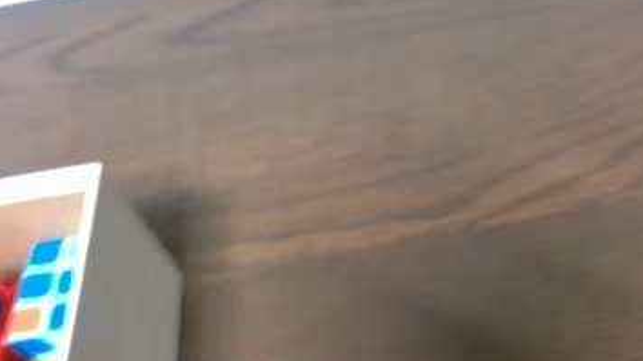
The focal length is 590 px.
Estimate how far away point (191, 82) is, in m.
0.45
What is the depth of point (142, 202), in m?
0.39
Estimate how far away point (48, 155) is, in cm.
41.9
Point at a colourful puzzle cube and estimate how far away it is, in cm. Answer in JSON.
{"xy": [44, 307], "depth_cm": 27.6}
